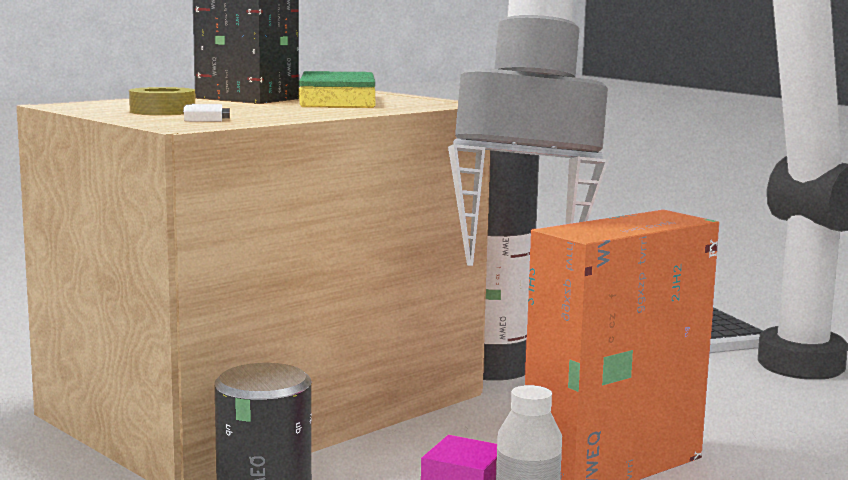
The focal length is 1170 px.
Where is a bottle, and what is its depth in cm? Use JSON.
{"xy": [529, 438], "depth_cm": 86.3}
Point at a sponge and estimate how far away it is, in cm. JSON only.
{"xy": [337, 89], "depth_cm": 107.6}
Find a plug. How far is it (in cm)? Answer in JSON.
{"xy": [206, 113], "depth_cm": 95.5}
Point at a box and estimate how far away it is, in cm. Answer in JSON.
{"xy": [623, 339], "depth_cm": 94.4}
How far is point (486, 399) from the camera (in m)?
1.174
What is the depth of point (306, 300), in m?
1.001
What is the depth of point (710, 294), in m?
1.003
